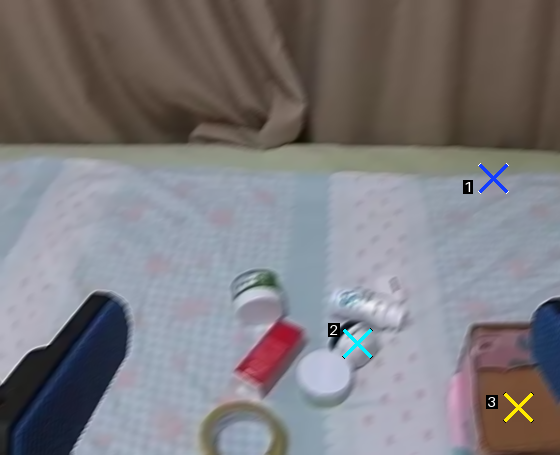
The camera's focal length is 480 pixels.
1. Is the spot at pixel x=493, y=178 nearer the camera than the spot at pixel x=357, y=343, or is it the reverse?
spot at pixel x=357, y=343
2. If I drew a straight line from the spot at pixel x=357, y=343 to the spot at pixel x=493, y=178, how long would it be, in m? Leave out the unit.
0.481
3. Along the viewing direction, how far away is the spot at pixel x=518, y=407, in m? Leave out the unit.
0.548
